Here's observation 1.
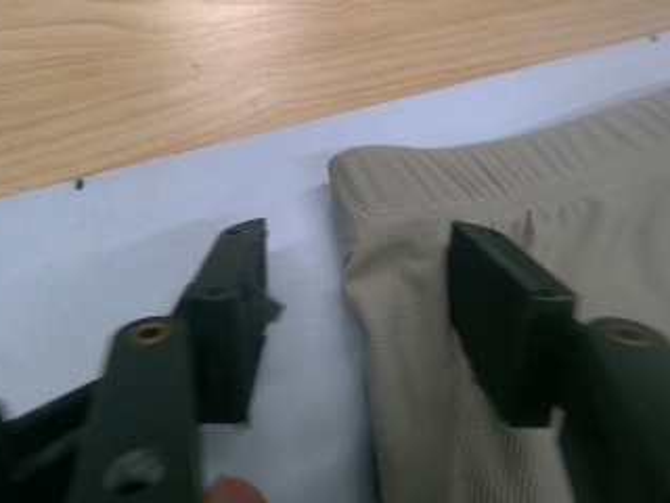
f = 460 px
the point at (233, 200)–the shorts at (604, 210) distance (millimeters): 95
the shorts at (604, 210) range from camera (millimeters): 119
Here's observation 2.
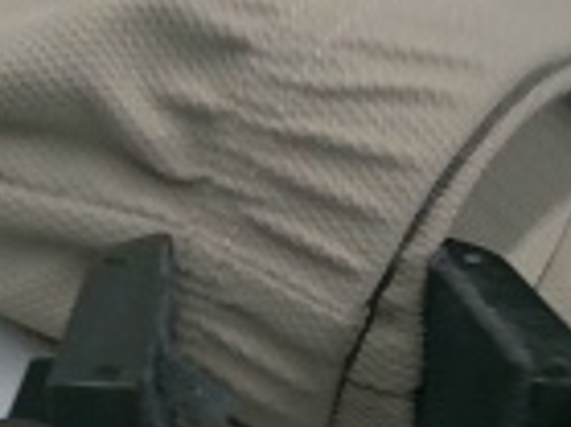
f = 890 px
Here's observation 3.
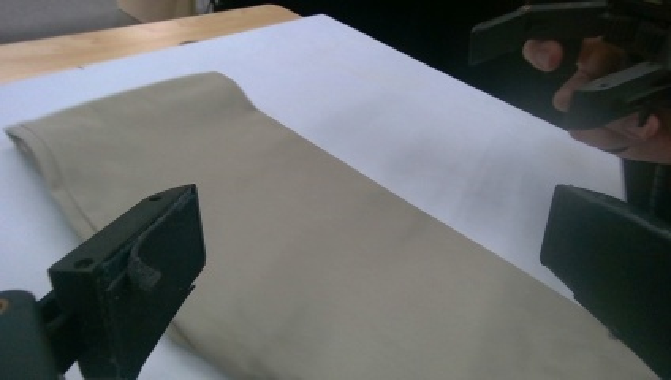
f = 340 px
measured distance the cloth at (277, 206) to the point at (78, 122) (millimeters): 150
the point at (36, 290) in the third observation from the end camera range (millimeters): 101
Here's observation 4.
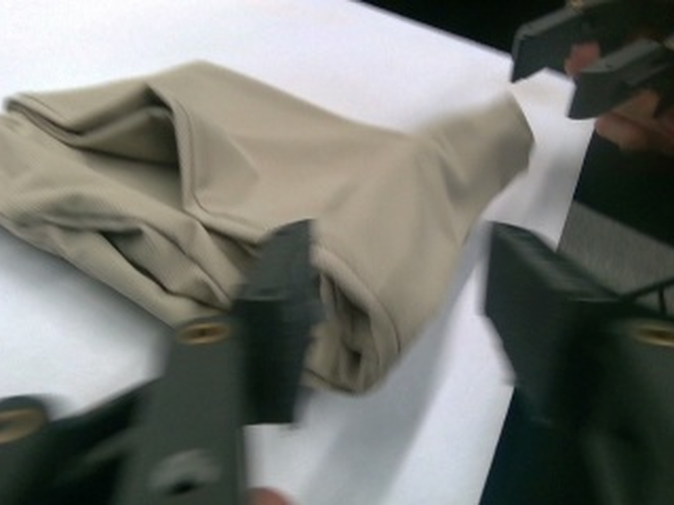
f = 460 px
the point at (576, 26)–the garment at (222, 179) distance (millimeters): 195
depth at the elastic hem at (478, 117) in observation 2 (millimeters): 101
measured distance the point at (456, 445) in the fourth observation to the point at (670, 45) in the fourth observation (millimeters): 200
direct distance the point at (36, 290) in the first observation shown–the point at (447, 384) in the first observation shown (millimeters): 92
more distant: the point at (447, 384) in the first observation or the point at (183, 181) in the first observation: point at (183, 181) in the first observation
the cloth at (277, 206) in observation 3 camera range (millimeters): 243
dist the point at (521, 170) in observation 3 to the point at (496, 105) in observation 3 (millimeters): 144
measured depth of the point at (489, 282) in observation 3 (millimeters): 247
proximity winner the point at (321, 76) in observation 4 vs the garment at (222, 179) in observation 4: garment at (222, 179) in observation 4
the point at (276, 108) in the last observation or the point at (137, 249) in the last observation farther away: point at (276, 108) in the last observation
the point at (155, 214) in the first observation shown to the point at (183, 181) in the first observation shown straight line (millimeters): 12
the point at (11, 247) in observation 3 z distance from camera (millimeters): 177
